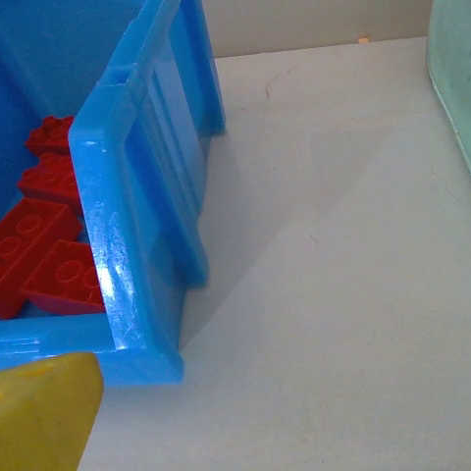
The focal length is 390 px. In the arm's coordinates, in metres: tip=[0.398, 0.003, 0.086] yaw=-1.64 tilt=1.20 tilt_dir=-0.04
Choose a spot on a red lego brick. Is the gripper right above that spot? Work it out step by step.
Red lego brick: pixel (12, 249)
Spot straight below the gripper: (305, 448)
Error right in the picture ≈ -0.147 m
Error up in the picture ≈ 0.086 m
Picture right, in the arm's axes = (cos(yaw), sin(yaw)) = (cos(-1.64), sin(-1.64)) = (-0.069, -0.998)
Picture up, in the arm's axes = (-sin(yaw), cos(yaw)) = (0.998, -0.069)
Move = error right × picture right + error up × picture up = -0.147 × (-0.069, -0.998) + 0.086 × (0.998, -0.069) = (0.096, 0.141) m
Goal = tip + move = (0.398, 0.003) + (0.096, 0.141) = (0.494, 0.144) m
Length of the move = √(0.096² + 0.141²) = 0.171 m
Lined up (within 0.02 m)? 0.171 ≥ 0.02, so no
